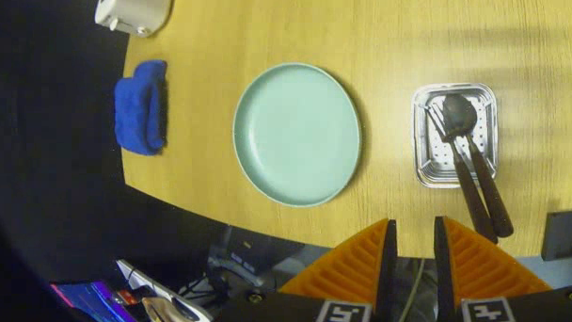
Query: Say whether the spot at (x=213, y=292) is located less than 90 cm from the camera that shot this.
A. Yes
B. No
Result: B
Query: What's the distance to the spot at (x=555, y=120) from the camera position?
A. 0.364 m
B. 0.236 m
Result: B
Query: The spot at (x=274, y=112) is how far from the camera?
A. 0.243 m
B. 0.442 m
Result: B
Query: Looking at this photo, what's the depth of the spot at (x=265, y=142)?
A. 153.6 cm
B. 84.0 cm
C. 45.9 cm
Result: C
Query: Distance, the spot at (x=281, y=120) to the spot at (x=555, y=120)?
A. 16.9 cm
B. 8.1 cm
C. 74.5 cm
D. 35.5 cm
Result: D
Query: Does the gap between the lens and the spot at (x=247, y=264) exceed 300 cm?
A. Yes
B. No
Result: B
